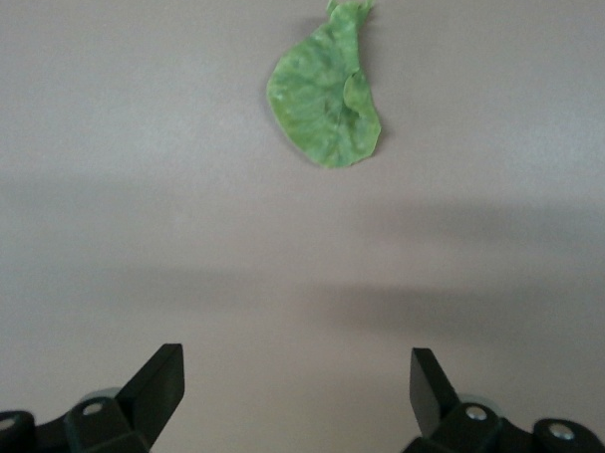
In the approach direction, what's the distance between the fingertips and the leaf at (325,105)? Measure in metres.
About 0.146 metres
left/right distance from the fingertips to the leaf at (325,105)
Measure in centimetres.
1.3 centimetres to the right
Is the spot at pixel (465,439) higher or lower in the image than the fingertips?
Lower
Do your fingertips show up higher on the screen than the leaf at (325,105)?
No
